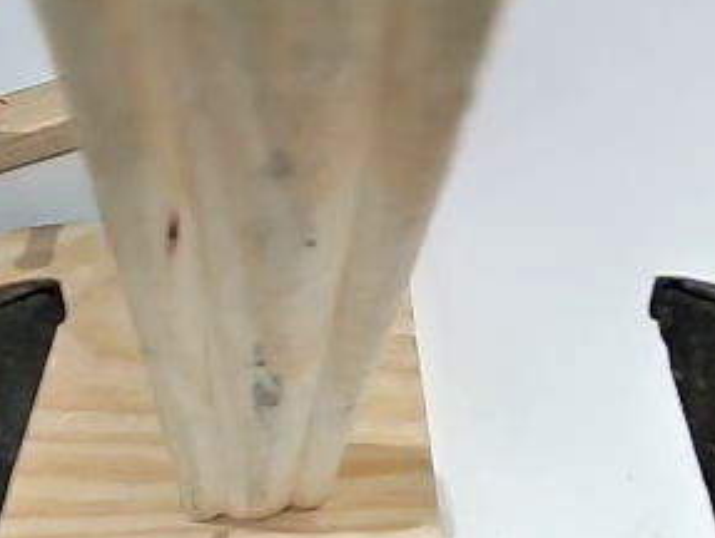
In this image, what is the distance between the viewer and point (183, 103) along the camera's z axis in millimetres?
86

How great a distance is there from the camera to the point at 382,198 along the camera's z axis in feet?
0.325

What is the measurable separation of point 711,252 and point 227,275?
22.2 centimetres

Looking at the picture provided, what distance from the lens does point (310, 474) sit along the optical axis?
0.629 feet

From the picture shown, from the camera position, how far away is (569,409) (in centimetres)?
24.0

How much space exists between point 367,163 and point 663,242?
0.218 m

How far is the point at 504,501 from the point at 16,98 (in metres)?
0.299

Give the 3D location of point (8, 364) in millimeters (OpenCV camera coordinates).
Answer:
(-40, 11, 86)

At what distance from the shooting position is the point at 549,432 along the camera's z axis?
0.776 ft

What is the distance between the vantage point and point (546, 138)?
1.075 ft

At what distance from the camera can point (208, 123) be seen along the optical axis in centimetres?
8.8

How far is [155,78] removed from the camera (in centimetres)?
8.4

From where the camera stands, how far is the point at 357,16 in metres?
0.078

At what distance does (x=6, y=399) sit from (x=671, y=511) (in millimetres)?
191

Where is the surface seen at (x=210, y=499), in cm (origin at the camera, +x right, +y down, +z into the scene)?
(-3.8, 6.0, 19.8)

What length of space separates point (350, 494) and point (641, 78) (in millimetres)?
241

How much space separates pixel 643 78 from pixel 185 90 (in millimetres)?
311

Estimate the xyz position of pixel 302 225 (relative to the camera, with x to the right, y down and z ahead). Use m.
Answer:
(-0.007, -0.006, 0.102)
